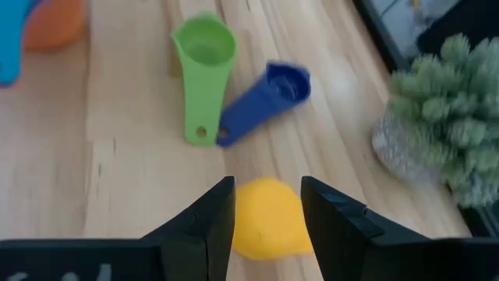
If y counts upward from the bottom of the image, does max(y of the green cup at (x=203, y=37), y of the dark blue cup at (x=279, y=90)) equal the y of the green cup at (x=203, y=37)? Yes.
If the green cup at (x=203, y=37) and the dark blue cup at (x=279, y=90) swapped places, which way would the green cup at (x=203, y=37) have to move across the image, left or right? Right.
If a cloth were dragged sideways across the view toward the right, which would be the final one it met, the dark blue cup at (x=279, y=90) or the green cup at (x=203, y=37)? The dark blue cup.
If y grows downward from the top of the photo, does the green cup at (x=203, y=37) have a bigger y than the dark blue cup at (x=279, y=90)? No.
